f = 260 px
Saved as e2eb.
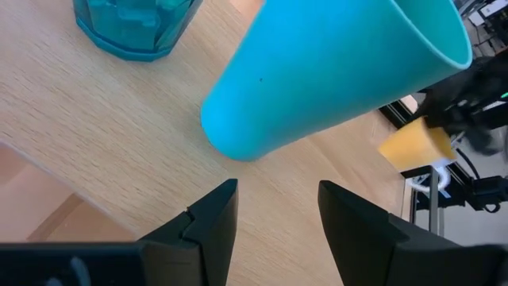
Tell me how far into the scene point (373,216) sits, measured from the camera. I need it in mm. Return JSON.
{"answer_mm": 72}

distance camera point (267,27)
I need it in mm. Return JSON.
{"answer_mm": 105}

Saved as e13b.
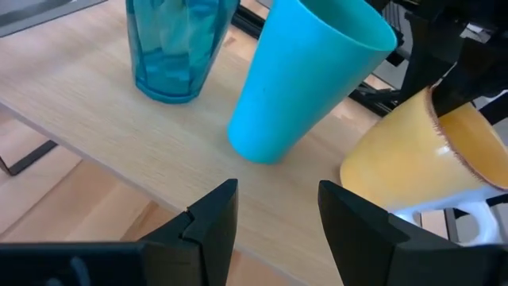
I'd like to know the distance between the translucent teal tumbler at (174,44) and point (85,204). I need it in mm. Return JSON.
{"answer_mm": 220}

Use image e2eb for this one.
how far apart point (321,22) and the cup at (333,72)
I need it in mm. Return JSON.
{"answer_mm": 17}

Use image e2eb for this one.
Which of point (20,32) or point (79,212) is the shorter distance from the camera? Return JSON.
{"answer": "point (20,32)"}

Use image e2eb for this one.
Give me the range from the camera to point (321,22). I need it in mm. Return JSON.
{"answer_mm": 84}

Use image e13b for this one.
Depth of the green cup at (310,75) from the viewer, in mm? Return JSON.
{"answer_mm": 150}

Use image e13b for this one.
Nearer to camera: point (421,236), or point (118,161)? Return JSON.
{"answer": "point (421,236)"}

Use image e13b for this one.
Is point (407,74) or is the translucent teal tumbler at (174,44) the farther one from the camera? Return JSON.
{"answer": "point (407,74)"}

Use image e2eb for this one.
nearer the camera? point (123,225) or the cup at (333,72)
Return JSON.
{"answer": "cup at (333,72)"}

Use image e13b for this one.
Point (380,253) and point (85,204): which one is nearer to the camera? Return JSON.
{"answer": "point (380,253)"}

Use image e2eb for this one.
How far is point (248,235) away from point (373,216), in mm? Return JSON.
{"answer_mm": 111}

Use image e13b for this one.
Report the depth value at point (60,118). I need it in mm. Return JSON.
{"answer_mm": 182}

